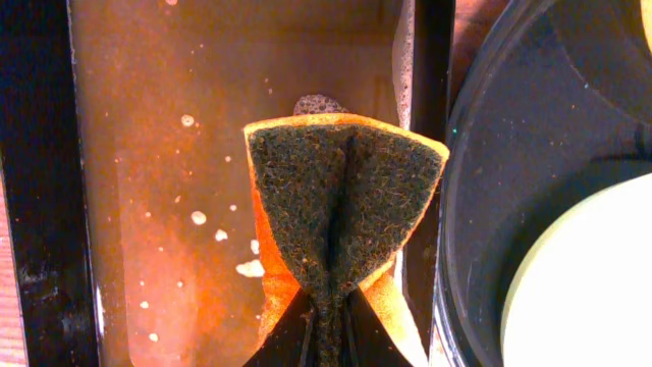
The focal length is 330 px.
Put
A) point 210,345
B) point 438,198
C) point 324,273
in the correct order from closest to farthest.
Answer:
point 324,273 < point 438,198 < point 210,345

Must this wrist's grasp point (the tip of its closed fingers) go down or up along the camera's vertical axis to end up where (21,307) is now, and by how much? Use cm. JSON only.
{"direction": "down", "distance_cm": 2.0}

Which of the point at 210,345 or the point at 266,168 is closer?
the point at 266,168

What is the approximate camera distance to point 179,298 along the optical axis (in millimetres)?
186

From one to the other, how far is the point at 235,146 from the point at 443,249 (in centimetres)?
12.5

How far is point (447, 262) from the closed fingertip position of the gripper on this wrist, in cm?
10.9

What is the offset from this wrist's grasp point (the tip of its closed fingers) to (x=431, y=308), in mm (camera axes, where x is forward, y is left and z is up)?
(59, -49, -24)

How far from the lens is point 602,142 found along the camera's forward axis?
177mm

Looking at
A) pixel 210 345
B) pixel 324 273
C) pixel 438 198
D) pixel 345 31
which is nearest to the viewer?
pixel 324 273

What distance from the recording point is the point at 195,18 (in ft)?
0.539

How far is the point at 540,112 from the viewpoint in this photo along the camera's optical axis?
6.82 inches

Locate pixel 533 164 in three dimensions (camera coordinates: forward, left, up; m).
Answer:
(0.177, -0.110, 0.011)

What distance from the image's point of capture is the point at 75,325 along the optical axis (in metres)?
0.172

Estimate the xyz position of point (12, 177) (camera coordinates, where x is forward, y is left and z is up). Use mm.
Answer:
(138, 133, 3)

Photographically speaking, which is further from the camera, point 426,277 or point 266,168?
point 426,277

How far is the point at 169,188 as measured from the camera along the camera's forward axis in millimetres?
177

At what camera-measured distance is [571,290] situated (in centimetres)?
19.0

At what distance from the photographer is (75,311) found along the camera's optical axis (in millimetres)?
172

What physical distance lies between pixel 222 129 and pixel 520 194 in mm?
164

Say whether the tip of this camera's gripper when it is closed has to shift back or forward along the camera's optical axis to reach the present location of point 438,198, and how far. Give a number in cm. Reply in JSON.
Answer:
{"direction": "forward", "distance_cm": 5.1}

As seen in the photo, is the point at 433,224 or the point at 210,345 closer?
the point at 433,224

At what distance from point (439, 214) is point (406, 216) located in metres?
0.064

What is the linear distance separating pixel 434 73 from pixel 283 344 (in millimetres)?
133

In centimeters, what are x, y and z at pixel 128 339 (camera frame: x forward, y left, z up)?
(18.9, 11.5, -9.0)

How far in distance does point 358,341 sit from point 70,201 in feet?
0.569

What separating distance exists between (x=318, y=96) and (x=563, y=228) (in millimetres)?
155

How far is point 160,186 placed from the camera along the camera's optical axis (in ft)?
0.579
